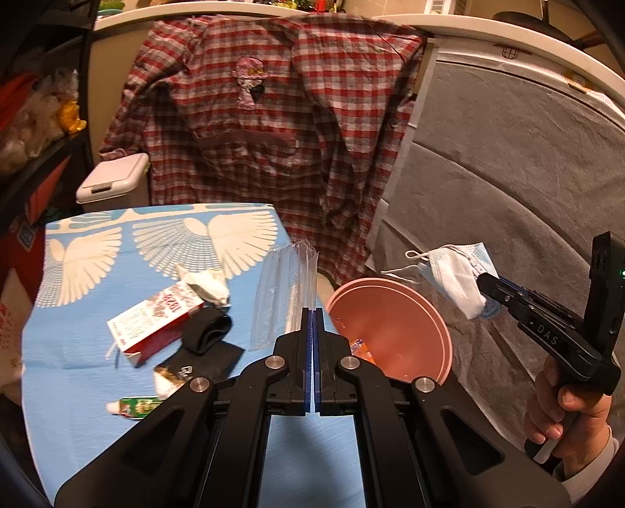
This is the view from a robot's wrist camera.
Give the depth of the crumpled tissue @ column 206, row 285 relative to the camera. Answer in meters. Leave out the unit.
0.28
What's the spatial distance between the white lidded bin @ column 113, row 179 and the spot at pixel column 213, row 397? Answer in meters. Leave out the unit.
0.63
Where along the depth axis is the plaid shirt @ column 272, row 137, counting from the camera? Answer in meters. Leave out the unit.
0.56
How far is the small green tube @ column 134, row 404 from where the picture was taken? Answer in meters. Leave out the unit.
0.17
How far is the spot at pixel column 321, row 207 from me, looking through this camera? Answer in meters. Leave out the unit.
0.63
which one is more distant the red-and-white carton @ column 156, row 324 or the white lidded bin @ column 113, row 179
white lidded bin
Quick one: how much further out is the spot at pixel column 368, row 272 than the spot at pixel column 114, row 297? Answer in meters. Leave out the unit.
0.37
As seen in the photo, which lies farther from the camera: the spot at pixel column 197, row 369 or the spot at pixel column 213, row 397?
spot at pixel column 197, row 369
